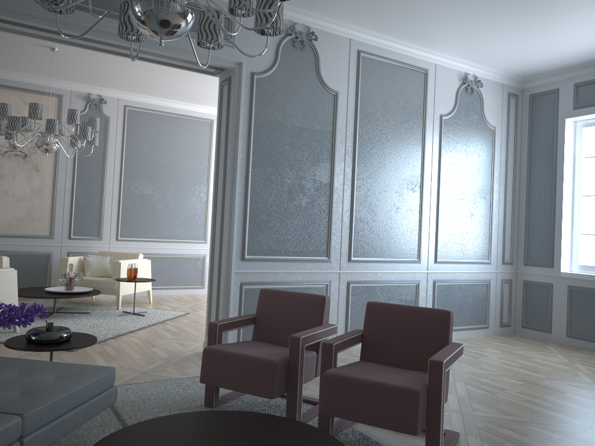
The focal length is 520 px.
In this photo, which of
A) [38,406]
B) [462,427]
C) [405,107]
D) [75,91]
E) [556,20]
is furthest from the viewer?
[75,91]

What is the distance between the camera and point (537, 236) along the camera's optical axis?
17.7 ft

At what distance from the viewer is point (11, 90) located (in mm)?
6293

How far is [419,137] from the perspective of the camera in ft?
15.9

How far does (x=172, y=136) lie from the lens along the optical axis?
24.0 feet

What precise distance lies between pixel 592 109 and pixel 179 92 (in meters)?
4.81

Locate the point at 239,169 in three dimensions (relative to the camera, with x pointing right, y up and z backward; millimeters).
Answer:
(-435, 336, -3873)

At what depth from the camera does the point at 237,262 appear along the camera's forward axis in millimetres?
3863

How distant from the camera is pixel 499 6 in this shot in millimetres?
3861

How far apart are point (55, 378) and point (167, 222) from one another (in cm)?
536

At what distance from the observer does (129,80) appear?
635cm

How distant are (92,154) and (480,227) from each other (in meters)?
4.89

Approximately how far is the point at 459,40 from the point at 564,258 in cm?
243

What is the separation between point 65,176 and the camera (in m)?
6.60

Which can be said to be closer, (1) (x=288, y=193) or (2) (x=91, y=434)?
(2) (x=91, y=434)

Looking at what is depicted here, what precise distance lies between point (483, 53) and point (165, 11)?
388 centimetres

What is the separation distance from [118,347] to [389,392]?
2643mm

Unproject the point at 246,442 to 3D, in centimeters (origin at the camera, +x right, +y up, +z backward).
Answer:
(-18, -80, -180)

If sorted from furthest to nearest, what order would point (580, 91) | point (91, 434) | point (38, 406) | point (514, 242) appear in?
point (514, 242)
point (580, 91)
point (91, 434)
point (38, 406)

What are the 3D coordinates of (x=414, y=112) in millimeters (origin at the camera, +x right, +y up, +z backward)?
(1086, 942, -4801)

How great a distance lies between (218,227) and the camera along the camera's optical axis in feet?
13.0

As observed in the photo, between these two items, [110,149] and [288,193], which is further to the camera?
[110,149]

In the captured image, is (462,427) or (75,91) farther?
(75,91)
